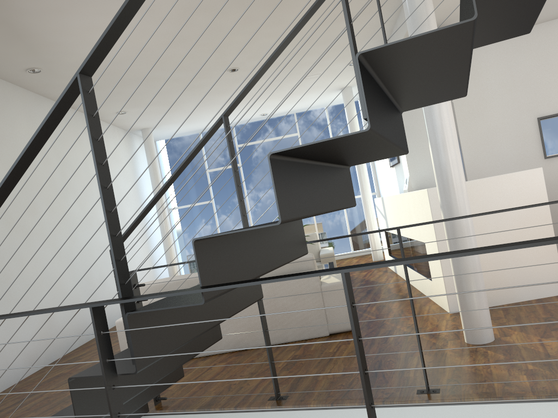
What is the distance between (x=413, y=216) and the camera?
380 cm

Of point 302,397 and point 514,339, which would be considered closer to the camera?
point 302,397

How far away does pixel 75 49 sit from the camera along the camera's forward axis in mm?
3735

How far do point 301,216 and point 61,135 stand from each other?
14.2 ft

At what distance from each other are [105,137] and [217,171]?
216 centimetres

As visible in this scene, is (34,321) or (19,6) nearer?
(19,6)

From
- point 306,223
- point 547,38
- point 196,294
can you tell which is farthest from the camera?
point 306,223

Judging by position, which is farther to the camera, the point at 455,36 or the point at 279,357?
the point at 279,357

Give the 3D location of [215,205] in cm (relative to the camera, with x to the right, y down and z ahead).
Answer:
(-102, -26, 780)

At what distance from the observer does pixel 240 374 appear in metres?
2.76

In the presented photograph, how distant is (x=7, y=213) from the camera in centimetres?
380

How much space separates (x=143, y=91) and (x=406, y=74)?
169 inches

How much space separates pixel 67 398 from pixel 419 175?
3855 mm

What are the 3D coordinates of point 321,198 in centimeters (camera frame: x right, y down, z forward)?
(13, -7, 150)

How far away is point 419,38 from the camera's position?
1.02 meters

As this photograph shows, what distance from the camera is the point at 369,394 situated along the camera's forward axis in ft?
3.47

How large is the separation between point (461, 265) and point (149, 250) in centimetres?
505

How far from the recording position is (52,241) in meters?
4.35

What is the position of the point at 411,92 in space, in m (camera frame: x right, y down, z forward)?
(0.43, -0.42, 1.56)

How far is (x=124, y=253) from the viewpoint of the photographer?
1.35m

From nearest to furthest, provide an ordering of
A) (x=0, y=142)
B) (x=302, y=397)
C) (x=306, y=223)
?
(x=302, y=397) < (x=0, y=142) < (x=306, y=223)

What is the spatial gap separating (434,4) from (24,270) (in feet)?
12.5

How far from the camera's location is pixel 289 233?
1.90 m
